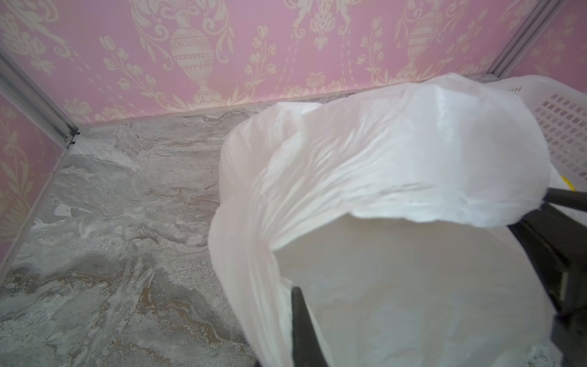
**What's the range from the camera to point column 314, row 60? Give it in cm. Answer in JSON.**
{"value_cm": 50.2}

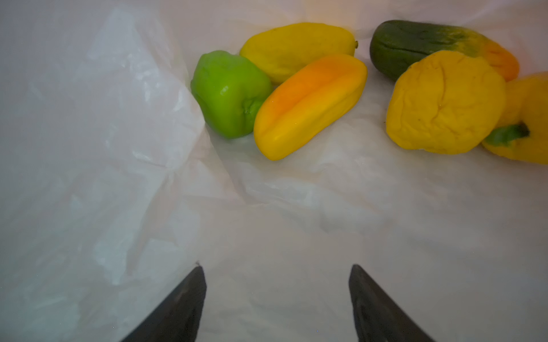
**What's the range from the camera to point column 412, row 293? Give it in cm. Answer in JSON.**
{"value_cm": 13.6}

